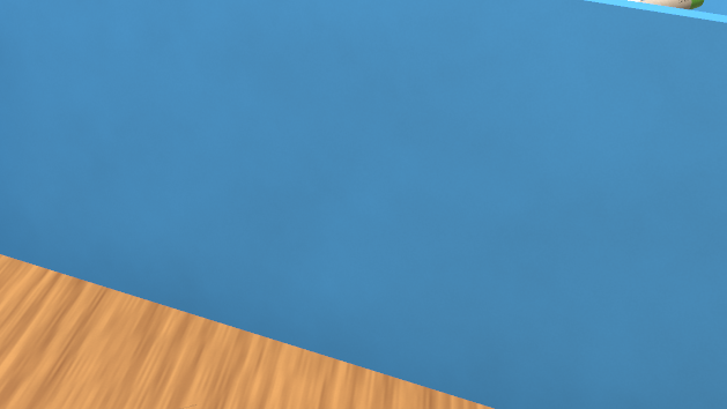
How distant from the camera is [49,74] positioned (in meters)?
0.506

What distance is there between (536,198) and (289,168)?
0.106 m

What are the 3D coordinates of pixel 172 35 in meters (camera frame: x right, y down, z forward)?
(-0.080, -0.071, 0.469)

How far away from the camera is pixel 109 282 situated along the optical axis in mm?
530

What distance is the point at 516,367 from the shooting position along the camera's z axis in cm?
44.6

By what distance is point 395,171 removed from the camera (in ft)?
1.449

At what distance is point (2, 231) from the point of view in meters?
0.552

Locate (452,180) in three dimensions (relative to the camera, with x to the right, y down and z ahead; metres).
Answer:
(0.034, -0.009, 0.432)

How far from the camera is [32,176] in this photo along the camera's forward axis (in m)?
0.531

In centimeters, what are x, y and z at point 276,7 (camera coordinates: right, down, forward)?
(-3.4, -7.8, 44.2)

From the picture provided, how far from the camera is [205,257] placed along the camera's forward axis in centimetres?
49.9

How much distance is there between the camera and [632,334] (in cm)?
41.9

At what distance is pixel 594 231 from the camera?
412 mm
